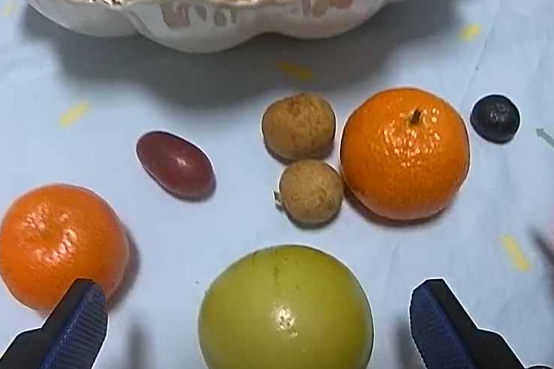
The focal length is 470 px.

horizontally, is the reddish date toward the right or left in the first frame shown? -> Left
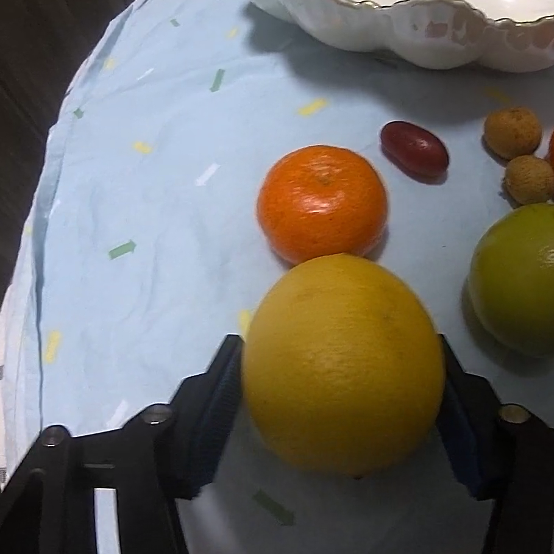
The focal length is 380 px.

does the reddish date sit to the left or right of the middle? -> Right
